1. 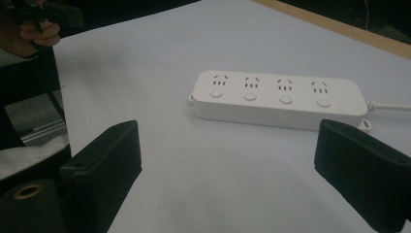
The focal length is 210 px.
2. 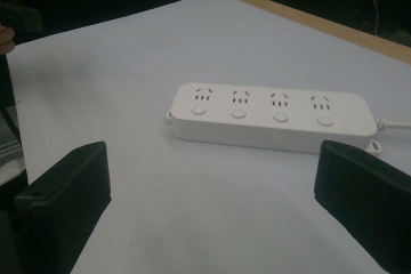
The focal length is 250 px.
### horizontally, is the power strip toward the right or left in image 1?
right

